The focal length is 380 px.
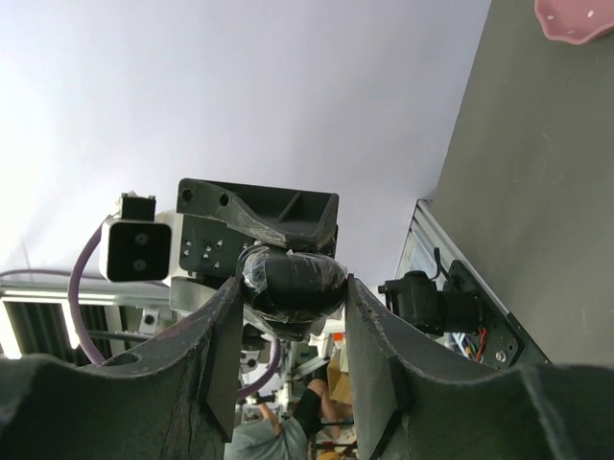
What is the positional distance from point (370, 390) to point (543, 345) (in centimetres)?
45.7

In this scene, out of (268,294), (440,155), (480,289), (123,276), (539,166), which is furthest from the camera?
(440,155)

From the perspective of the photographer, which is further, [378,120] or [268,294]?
[378,120]

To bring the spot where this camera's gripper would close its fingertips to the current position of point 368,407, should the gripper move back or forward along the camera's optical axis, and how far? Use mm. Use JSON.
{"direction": "back", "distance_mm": 65}

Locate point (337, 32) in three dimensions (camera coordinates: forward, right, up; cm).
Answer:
(63.3, 5.1, 34.1)

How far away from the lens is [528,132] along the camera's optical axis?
486mm

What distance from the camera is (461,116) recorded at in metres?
0.66

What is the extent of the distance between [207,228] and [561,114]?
1.403ft

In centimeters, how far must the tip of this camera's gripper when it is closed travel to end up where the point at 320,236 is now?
2.7

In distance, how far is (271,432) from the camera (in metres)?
2.10

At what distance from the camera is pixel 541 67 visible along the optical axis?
1.529ft

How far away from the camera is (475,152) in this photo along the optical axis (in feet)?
2.00

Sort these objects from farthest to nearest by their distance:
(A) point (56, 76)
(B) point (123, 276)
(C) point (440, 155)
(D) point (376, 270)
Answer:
(D) point (376, 270)
(C) point (440, 155)
(A) point (56, 76)
(B) point (123, 276)

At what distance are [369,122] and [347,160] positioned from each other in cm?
8.5

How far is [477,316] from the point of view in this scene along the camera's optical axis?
54.1 centimetres

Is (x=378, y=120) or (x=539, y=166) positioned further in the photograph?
(x=378, y=120)

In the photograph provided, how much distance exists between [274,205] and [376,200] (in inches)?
23.54

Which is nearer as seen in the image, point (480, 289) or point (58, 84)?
point (480, 289)

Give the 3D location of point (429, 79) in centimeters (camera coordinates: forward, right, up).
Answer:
(68.0, 22.3, 28.1)

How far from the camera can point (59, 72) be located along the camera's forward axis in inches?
24.67

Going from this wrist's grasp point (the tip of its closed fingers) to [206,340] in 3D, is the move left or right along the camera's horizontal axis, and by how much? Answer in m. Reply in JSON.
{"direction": "left", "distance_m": 0.019}

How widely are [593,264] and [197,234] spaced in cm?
39.0

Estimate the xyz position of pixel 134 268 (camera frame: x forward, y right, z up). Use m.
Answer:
(0.253, -0.117, -0.024)

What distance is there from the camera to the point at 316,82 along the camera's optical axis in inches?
26.41

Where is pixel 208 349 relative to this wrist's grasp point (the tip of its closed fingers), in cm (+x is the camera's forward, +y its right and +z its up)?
(-7.0, -1.7, -0.4)

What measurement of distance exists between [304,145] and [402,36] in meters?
0.25

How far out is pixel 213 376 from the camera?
0.266 ft
